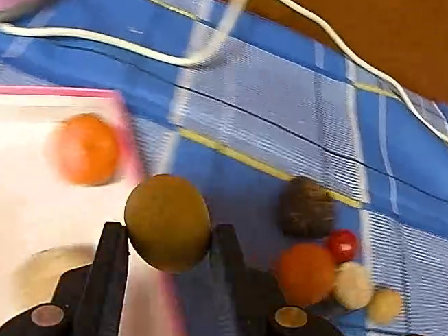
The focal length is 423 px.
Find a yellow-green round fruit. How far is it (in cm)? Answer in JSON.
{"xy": [168, 221], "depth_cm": 11.8}
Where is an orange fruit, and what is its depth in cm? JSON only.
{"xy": [304, 272], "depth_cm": 22.2}
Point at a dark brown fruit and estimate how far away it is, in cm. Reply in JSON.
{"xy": [305, 207], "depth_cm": 26.6}
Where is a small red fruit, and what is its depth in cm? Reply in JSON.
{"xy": [343, 245], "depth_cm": 26.1}
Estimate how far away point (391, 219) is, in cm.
31.3
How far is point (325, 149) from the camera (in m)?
0.348
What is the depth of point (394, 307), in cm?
23.5
